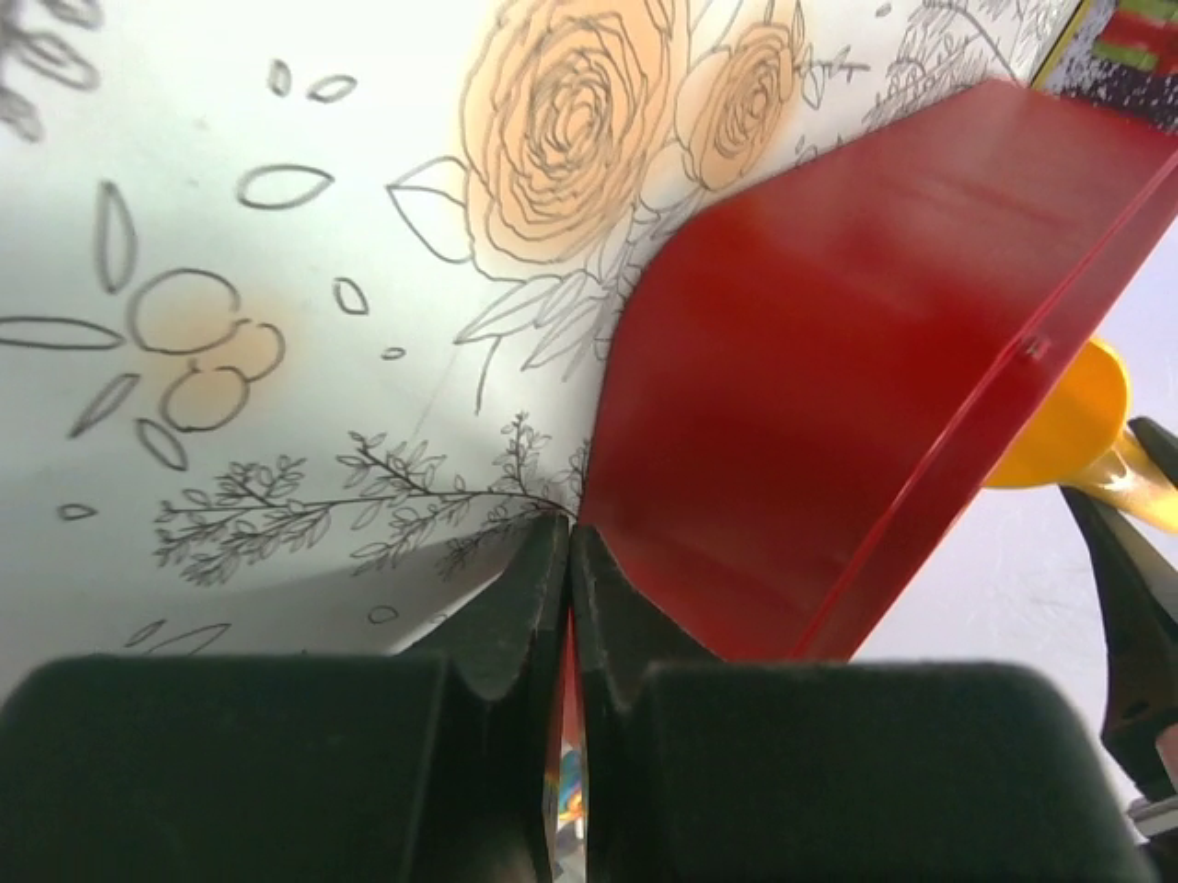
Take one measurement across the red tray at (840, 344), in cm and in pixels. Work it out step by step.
True size: about 5.9 cm
Edges: (698, 216), (1009, 442)
Size in the image = sqrt((1009 - 698)^2 + (442 - 216)^2) = 384 px
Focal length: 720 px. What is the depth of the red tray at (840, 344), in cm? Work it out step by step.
Distance from the camera = focal length * true size / size in the image = 720 * 5.9 / 384 = 11.1 cm
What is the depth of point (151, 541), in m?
0.07
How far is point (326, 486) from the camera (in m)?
0.09
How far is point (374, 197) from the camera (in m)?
0.07
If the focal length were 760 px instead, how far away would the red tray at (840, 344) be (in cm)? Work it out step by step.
Distance from the camera = focal length * true size / size in the image = 760 * 5.9 / 384 = 11.7 cm
